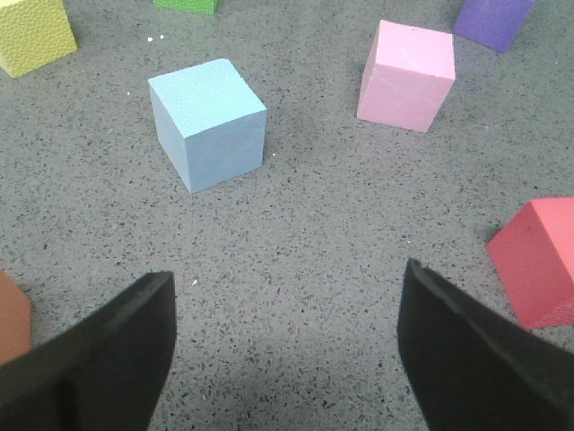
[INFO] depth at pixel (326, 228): 12 in
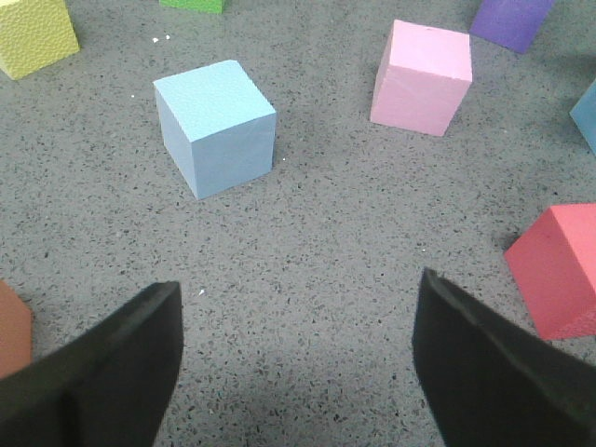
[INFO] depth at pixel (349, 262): 12 in
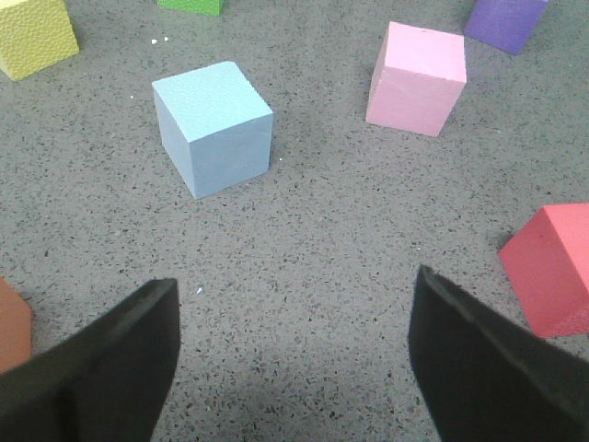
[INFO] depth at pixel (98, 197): 12 in
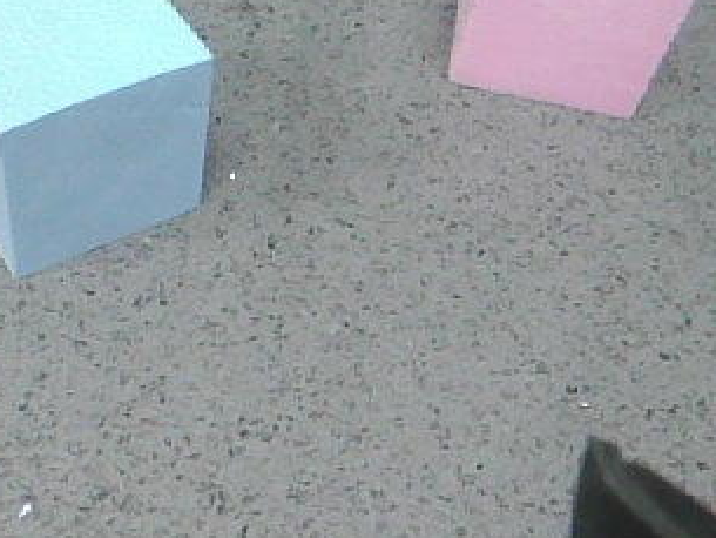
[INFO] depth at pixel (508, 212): 14 in
